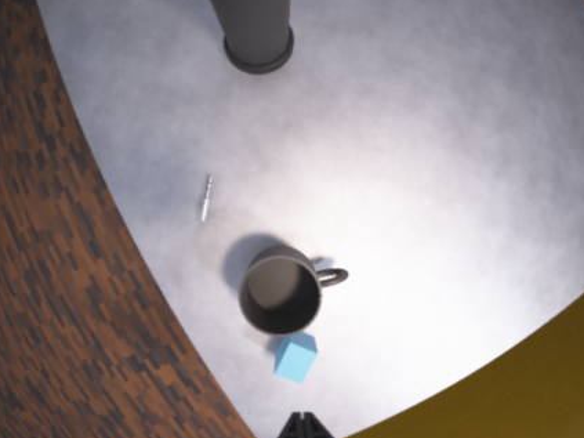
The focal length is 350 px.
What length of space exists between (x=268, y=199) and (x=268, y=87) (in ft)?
0.48

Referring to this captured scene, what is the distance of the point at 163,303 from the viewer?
3.644 feet

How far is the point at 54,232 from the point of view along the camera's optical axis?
108.7cm

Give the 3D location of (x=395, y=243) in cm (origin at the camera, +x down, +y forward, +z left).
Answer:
(3.1, 44.0, -13.6)

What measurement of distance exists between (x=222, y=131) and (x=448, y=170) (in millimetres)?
301

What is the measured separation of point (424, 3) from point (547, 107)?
249 millimetres

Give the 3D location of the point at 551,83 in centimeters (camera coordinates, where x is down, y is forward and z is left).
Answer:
(-23.6, 43.0, -42.3)

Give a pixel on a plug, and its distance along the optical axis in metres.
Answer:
(206, 201), 0.422 metres

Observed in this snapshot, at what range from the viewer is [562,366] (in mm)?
574

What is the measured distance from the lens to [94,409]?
3.716 ft

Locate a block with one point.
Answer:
(296, 357)

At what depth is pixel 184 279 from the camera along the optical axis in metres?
0.44

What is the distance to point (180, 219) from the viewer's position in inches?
17.02

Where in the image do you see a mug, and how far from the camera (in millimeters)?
[285, 290], 436 millimeters

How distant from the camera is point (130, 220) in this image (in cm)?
43.1

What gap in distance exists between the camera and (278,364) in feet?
1.29
